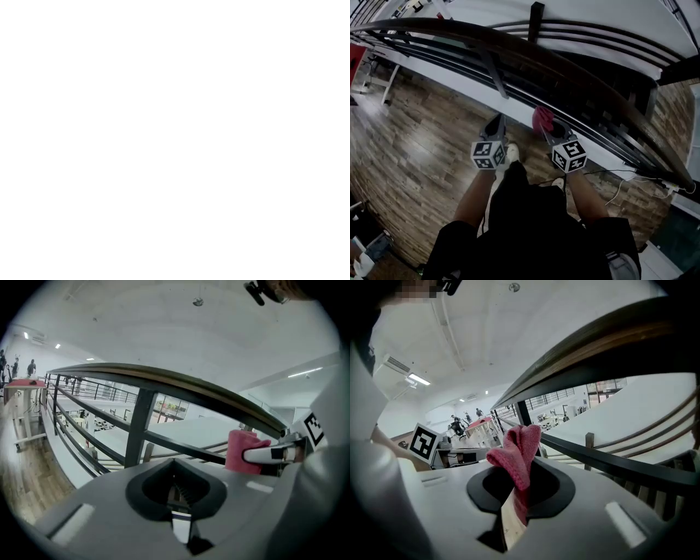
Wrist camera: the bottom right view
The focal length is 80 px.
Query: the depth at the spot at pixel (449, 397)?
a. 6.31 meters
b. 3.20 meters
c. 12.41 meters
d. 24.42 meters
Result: b. 3.20 meters
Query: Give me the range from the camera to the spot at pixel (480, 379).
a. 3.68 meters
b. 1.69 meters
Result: a. 3.68 meters
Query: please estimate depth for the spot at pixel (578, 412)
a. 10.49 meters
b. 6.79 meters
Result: b. 6.79 meters
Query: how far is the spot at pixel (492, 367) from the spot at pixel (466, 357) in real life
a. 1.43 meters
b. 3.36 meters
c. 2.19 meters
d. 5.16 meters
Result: a. 1.43 meters
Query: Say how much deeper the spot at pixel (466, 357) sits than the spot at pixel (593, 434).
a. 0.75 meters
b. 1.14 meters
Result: b. 1.14 meters
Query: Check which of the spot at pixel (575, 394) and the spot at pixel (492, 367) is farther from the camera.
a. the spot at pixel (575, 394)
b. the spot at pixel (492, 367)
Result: a. the spot at pixel (575, 394)
